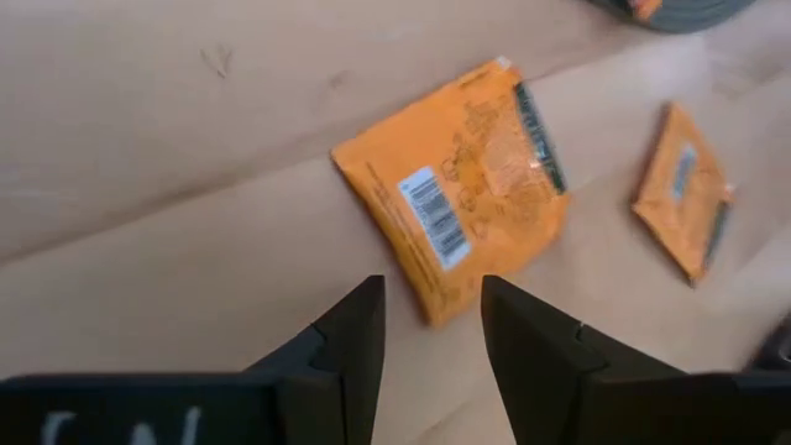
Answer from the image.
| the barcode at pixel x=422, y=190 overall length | 3 cm |
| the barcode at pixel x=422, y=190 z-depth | 12 cm |
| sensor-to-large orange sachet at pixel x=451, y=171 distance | 13 cm |
